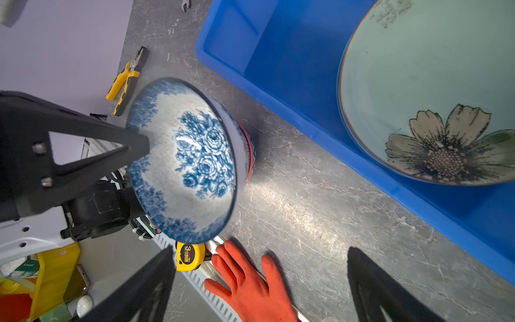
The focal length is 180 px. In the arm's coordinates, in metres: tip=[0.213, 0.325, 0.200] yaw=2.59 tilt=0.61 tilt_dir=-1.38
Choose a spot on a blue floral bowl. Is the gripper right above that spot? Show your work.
Blue floral bowl: at (188, 178)
Spot straight below the gripper: (313, 188)
Offset right in the picture ≈ -0.103 m
Offset up in the picture ≈ 0.026 m
Picture right, in the arm's axes = (cos(yaw), sin(yaw)) = (cos(2.59), sin(2.59)) = (-0.852, 0.524)
Picture up, in the arm's axes = (-sin(yaw), cos(yaw)) = (-0.524, -0.852)
Move = offset right × picture right + offset up × picture up = -0.103 × (-0.852, 0.524) + 0.026 × (-0.524, -0.852) = (0.074, -0.076) m
Target = tip + move = (0.213, 0.325) + (0.074, -0.076) = (0.287, 0.249) m
Distance to move = √(0.074² + (-0.076)²) = 0.106 m
Lined up (within 0.02 m)? 0.106 ≥ 0.02, so no
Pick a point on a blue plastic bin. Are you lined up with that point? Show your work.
Blue plastic bin: at (274, 45)
Spot straight below the gripper: (313, 188)
Offset right in the picture ≈ -0.058 m
Offset up in the picture ≈ 0.201 m
Picture right, in the arm's axes = (cos(yaw), sin(yaw)) = (cos(2.59), sin(2.59)) = (-0.852, 0.524)
Picture up, in the arm's axes = (-sin(yaw), cos(yaw)) = (-0.524, -0.852)
Move = offset right × picture right + offset up × picture up = -0.058 × (-0.852, 0.524) + 0.201 × (-0.524, -0.852) = (-0.056, -0.202) m
Target = tip + move = (0.213, 0.325) + (-0.056, -0.202) = (0.157, 0.123) m
Distance to move = √((-0.056)² + (-0.202)²) = 0.210 m
Lined up (within 0.02 m)? 0.210 ≥ 0.02, so no
